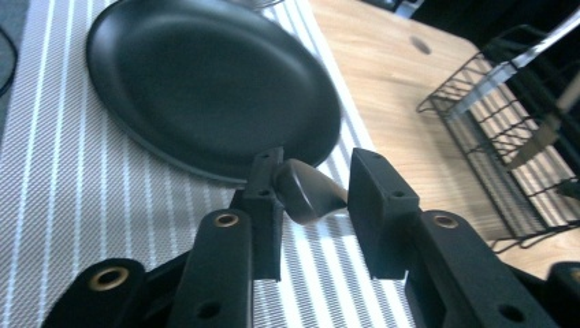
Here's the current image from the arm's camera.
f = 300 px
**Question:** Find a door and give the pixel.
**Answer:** This image doesn't seem to have a door in it.

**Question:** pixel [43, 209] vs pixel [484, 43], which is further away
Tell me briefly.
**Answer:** Pixel [484, 43] is more distant.

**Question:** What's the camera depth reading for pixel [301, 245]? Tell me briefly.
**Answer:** 0.228 meters from the camera.

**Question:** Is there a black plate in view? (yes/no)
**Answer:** yes

